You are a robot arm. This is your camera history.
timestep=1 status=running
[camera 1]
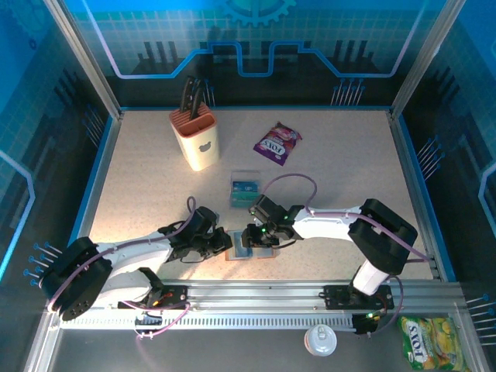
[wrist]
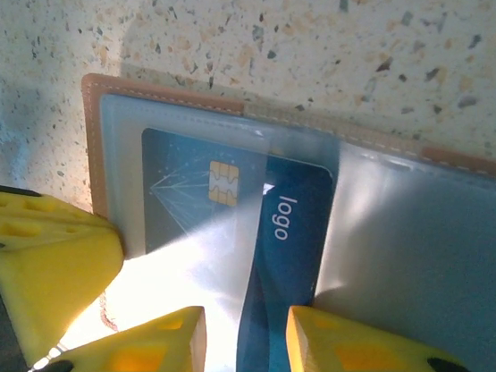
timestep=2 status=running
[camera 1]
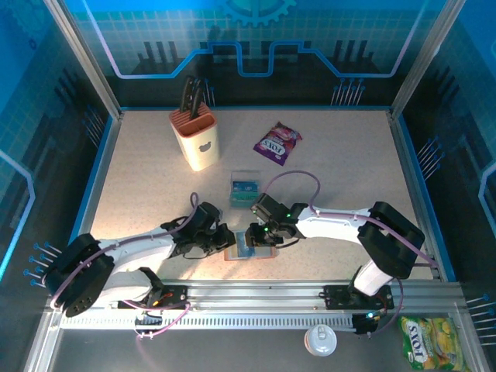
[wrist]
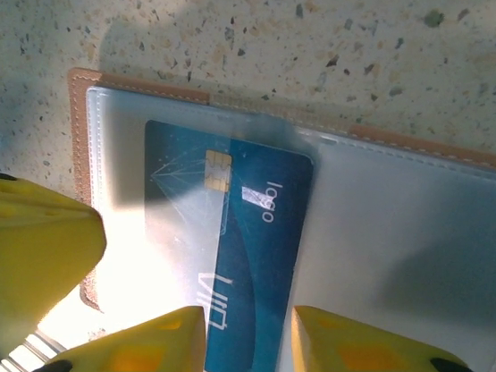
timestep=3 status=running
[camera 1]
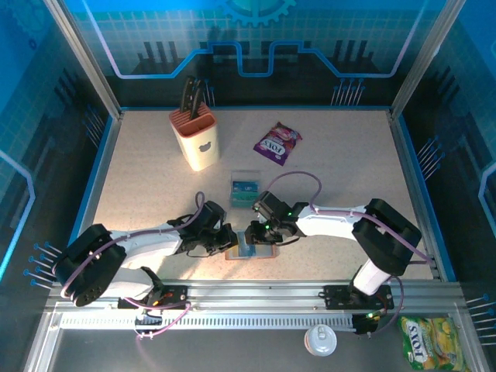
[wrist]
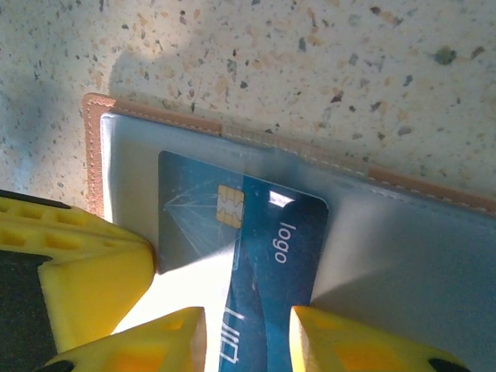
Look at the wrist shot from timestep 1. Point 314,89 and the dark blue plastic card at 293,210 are 0.028 m apart.
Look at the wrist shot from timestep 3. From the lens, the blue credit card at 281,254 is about 0.094 m away.
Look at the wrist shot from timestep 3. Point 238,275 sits 0.103 m from the camera.
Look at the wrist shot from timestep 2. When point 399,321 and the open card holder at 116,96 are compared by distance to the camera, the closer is point 399,321.
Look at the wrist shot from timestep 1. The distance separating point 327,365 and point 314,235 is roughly 0.030 m.
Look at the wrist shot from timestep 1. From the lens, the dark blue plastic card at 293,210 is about 0.082 m away.
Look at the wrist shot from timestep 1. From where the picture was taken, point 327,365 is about 0.061 m away.
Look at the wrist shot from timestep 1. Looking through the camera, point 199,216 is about 0.099 m away.
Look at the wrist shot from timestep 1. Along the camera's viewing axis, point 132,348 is 0.069 m out.
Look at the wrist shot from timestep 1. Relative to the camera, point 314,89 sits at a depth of 0.081 m.
